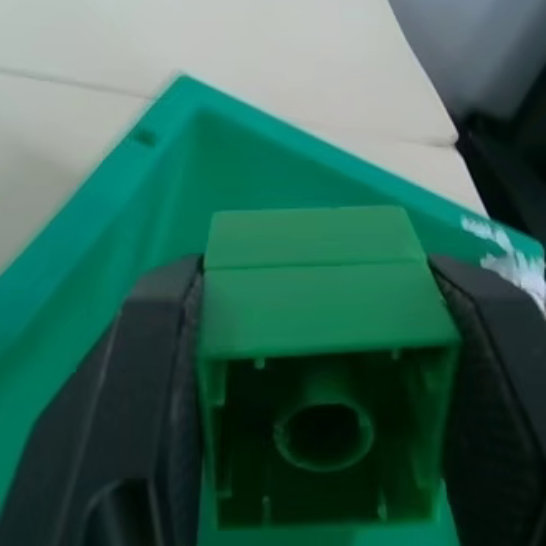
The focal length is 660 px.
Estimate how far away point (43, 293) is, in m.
0.134
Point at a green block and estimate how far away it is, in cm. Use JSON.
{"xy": [330, 340], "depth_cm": 7.5}
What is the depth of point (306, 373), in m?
0.083
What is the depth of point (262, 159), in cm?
20.0
